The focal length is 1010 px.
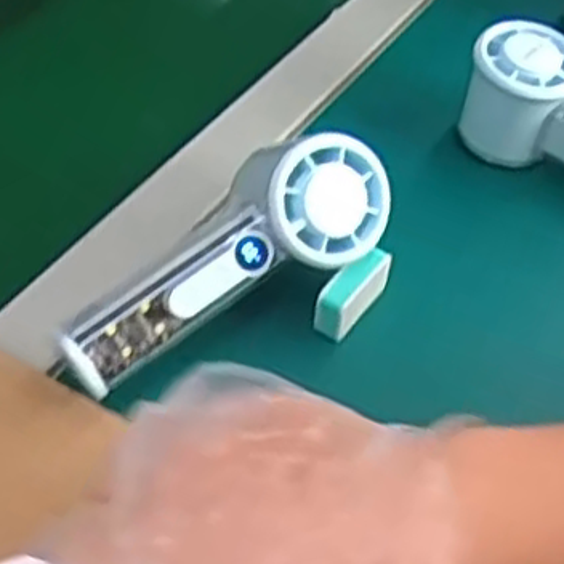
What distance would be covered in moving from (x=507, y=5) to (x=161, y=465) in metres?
0.407

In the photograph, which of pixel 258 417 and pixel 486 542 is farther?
pixel 258 417

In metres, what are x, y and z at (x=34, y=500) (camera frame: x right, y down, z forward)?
(-0.093, 0.082, 0.406)

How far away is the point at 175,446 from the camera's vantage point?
0.317 meters

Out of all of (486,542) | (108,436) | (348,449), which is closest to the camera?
(486,542)

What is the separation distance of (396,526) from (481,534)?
2.4 centimetres

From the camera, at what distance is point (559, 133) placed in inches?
19.91

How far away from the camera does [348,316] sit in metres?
0.448

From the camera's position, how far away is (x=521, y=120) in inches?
19.85

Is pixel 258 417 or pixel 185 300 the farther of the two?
pixel 185 300

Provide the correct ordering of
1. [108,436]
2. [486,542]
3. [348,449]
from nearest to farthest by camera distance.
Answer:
[486,542]
[348,449]
[108,436]

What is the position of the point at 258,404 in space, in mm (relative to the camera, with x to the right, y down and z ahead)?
(-7, 39, 331)

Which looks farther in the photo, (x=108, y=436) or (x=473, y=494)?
(x=108, y=436)

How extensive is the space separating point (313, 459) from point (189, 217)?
0.683 ft

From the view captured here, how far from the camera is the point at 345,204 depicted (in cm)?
43.9

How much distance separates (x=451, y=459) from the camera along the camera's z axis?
30.6 centimetres

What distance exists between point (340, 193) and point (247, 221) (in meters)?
0.042

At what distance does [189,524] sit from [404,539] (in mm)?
62

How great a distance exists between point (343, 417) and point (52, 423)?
143mm

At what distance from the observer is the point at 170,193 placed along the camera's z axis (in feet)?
1.656

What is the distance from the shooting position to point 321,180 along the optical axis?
433mm

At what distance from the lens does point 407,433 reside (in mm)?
322

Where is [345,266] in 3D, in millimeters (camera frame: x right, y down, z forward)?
(28, -7, 441)
